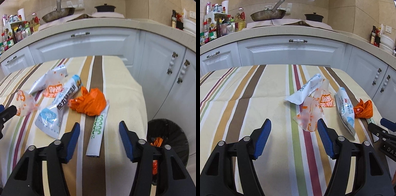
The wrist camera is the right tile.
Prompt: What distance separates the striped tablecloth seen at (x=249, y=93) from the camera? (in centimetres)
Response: 22.2 centimetres

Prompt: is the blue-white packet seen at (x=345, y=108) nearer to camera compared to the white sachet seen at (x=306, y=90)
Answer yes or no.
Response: yes

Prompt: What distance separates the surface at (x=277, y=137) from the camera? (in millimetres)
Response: 145 millimetres

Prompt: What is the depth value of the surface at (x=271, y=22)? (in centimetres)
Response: 49.2 centimetres

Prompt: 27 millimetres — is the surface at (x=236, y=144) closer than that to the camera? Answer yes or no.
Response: no

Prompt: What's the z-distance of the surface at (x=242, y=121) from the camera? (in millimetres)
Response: 159 millimetres

